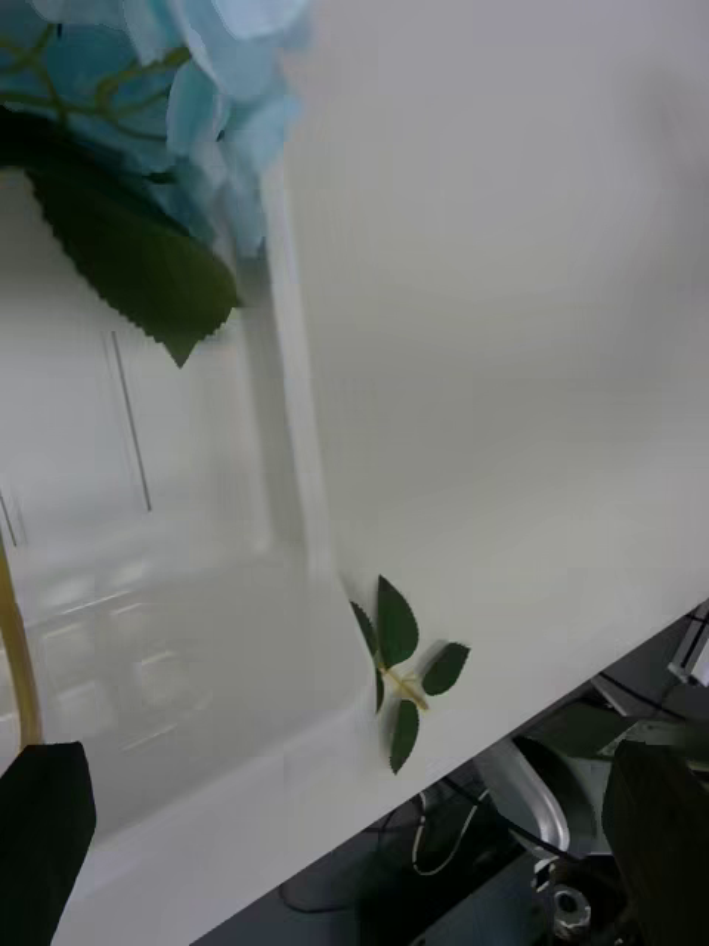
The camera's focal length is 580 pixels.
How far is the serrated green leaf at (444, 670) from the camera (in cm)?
37.0
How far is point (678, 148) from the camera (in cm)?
40.4
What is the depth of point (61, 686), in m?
0.202
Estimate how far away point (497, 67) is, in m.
0.309
